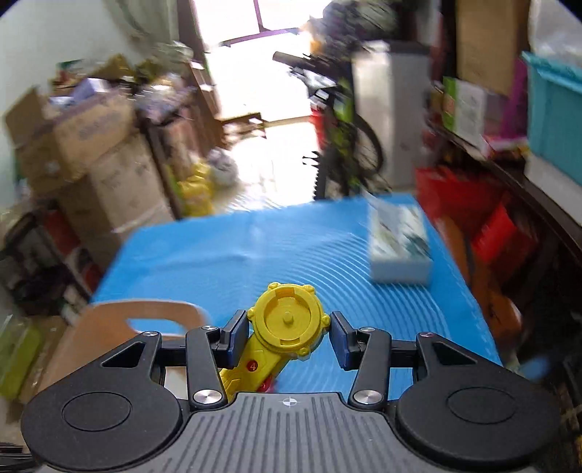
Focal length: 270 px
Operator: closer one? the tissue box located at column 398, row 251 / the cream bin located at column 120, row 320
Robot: cream bin
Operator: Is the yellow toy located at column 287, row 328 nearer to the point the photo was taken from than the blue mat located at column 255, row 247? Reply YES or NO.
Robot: YES
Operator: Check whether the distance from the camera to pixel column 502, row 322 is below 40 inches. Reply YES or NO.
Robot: YES
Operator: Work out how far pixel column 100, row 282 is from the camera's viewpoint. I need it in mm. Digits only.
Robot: 1033
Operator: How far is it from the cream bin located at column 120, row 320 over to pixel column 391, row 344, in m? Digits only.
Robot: 0.319
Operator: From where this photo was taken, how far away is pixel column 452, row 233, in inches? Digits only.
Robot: 23.8
